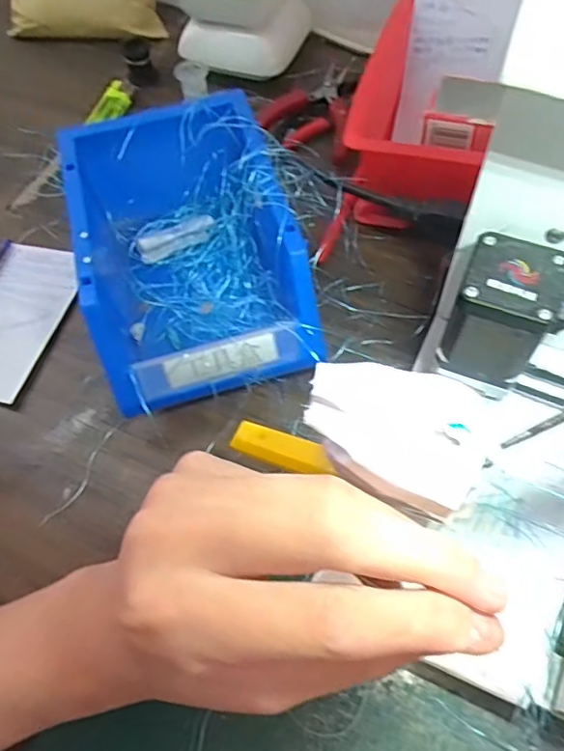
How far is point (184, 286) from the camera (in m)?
0.321
